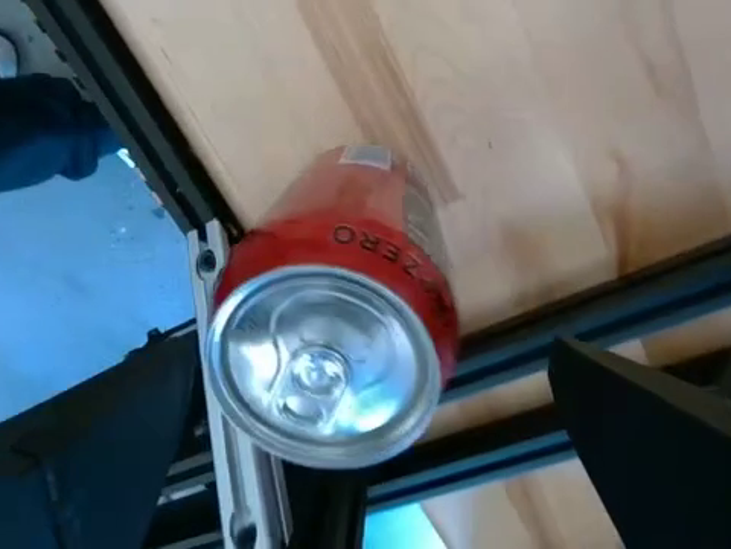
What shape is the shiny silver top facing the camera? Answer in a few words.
round, like a disc

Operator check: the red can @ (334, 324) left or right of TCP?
Left

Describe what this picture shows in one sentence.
A red drink can with a silver top is seen from above on a light wooden surface with black and silver metal rails, between the dark fingers of a gripper.

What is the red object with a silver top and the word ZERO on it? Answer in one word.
can

